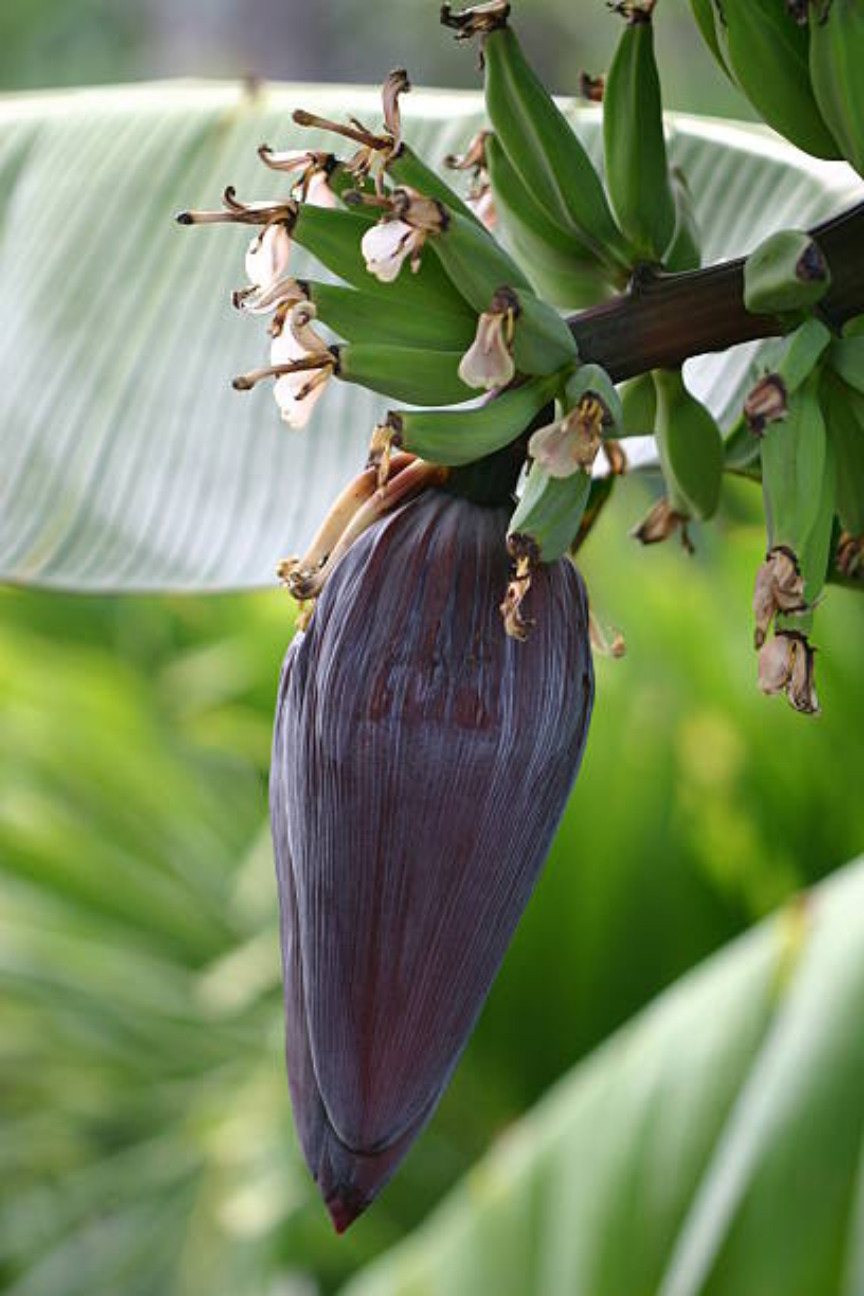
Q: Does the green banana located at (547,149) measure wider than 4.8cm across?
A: no
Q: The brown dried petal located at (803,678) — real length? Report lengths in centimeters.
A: Somewhere around 2.3cm.
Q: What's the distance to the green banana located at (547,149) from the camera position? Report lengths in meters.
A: Somewhere near 0.820m.
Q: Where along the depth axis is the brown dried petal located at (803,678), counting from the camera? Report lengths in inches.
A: Approximately 27.8in.
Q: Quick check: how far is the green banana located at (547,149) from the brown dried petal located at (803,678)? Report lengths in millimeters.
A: I get 223mm.
